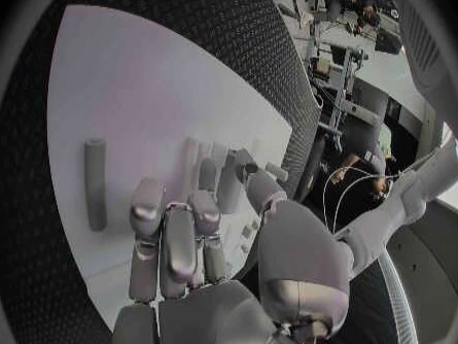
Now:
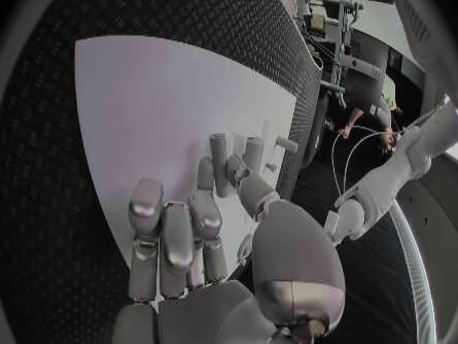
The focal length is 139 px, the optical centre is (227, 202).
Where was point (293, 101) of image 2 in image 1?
[289, 131]
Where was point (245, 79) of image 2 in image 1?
[241, 93]
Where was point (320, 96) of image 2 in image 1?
[317, 137]
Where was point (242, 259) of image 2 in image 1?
hidden
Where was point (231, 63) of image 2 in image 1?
[228, 72]
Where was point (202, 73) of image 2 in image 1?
[196, 73]
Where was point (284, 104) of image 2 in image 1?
[280, 132]
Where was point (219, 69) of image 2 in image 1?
[215, 74]
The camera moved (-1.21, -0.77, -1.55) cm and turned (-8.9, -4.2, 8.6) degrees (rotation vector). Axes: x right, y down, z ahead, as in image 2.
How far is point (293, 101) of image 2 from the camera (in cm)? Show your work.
In image 1: (289, 131)
Lens distortion: too large to triangulate
Depth by eye: about 28.1 cm
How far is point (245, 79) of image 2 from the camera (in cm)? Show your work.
In image 1: (241, 93)
Lens distortion: too large to triangulate
Depth by eye: about 14.0 cm
